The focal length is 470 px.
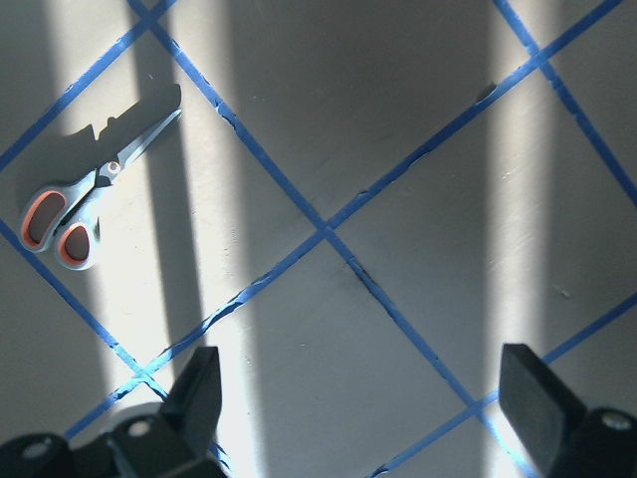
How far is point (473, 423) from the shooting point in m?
0.470

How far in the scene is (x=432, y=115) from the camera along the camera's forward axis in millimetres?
408

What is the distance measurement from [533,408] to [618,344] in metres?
0.410

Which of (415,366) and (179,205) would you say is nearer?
(179,205)

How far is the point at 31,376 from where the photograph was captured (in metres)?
0.463

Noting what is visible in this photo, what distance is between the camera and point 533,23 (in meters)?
0.392

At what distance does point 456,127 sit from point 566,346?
239 millimetres

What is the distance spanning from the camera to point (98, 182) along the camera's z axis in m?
0.414

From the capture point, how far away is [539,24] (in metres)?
0.392

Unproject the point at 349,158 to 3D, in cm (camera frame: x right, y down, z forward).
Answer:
(2.0, -7.1, 41.6)

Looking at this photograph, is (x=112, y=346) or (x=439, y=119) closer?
(x=439, y=119)

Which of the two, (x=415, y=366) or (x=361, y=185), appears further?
(x=415, y=366)

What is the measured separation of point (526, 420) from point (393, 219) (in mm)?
311

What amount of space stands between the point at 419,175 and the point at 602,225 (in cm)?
17.6

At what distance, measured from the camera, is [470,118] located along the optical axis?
0.408m

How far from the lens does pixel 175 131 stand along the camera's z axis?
0.413 metres

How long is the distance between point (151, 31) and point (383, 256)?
283 mm

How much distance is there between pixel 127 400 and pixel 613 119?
530 millimetres

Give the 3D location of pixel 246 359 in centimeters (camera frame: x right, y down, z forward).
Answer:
(-7.9, 12.0, 45.7)

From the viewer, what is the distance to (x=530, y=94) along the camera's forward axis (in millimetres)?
403

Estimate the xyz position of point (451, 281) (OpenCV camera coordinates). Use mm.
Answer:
(117, 41, 439)
